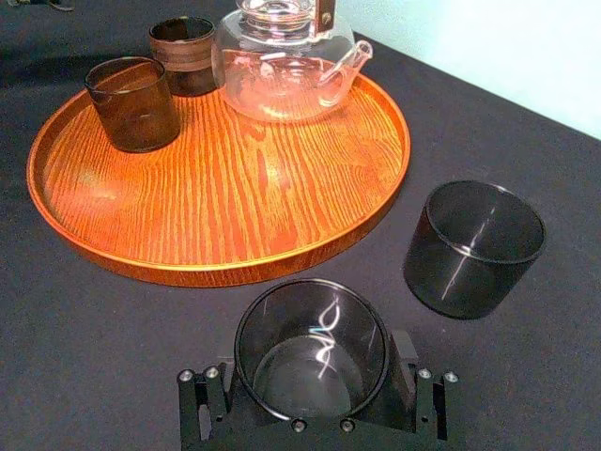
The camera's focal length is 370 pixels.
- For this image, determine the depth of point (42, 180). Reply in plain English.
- The estimated depth of point (42, 180) from the camera is 298 millimeters.
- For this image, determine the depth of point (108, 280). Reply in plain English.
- The estimated depth of point (108, 280) from the camera is 243 millimeters.
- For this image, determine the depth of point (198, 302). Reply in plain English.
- The estimated depth of point (198, 302) from the camera is 233 millimeters.
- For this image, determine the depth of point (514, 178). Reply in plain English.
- The estimated depth of point (514, 178) from the camera is 316 millimeters.
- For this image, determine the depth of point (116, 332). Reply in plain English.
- The estimated depth of point (116, 332) from the camera is 218 millimeters.
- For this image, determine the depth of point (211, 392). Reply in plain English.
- The estimated depth of point (211, 392) from the camera is 147 millimeters.
